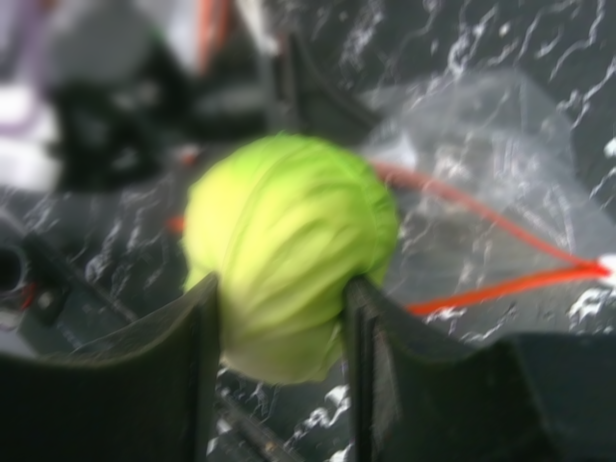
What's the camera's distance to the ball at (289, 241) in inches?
4.6 inches
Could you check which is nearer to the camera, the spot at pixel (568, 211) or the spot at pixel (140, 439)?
the spot at pixel (140, 439)
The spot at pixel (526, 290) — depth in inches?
12.2 inches
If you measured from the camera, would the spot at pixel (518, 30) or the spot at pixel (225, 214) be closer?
the spot at pixel (225, 214)
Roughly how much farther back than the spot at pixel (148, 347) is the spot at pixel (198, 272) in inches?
2.7 inches
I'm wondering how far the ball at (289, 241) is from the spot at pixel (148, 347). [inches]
2.2 inches
